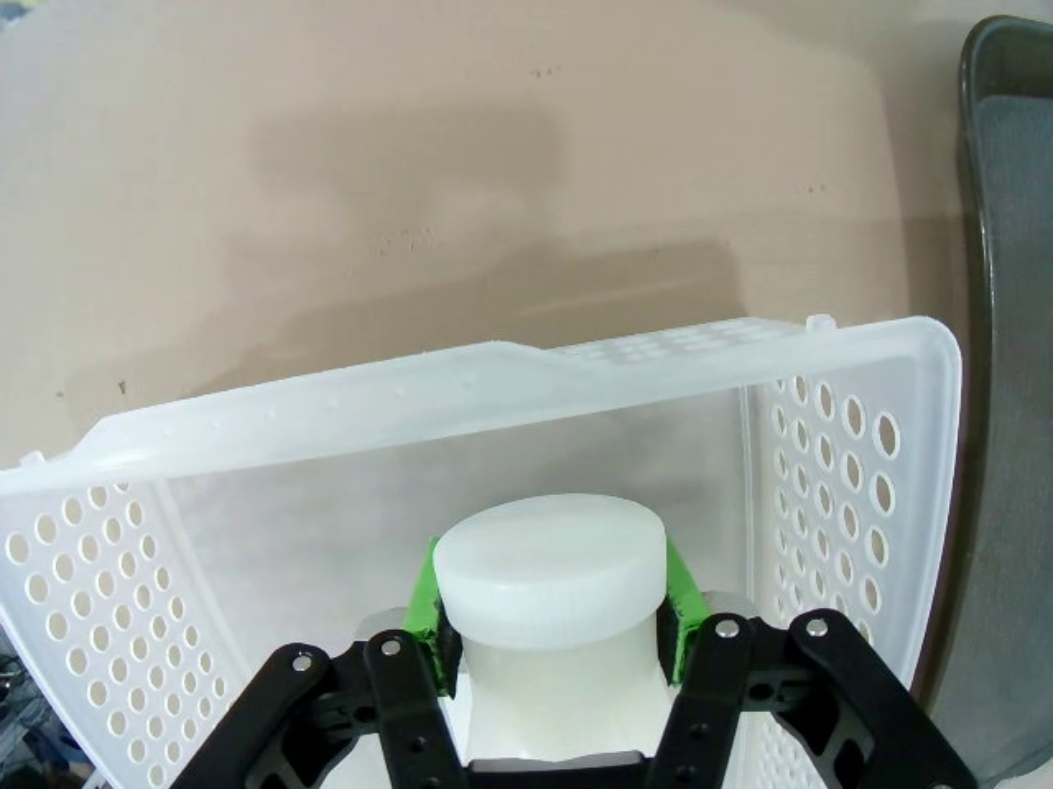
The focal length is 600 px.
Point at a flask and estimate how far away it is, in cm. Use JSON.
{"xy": [555, 659], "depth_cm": 11.2}
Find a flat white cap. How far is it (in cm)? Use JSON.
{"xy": [555, 569], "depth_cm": 11.6}
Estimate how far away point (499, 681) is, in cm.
11.6
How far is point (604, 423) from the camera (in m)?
0.159
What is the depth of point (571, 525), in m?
0.132
